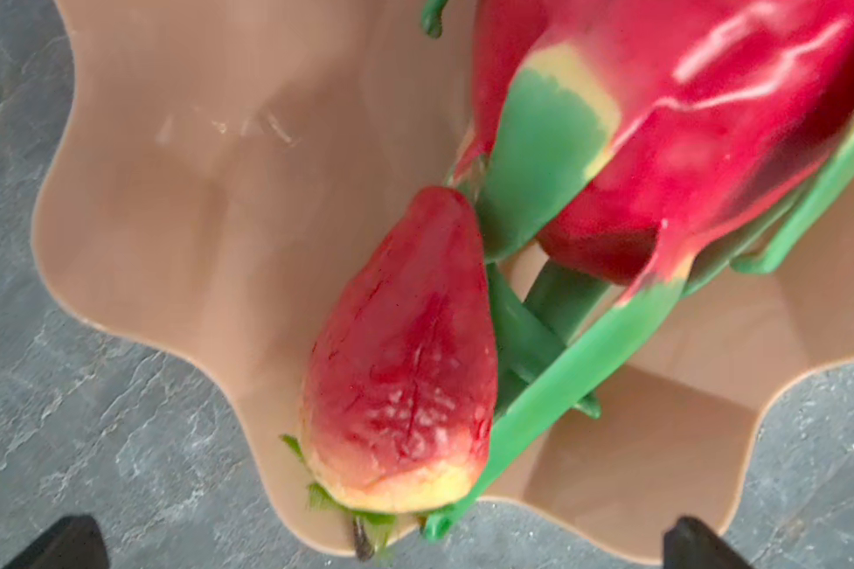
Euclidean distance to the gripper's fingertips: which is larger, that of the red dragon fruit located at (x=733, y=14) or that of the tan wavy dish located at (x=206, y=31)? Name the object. tan wavy dish
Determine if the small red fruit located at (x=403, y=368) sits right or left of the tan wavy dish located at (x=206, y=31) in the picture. right
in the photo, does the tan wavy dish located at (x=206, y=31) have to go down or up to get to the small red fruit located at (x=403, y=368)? down
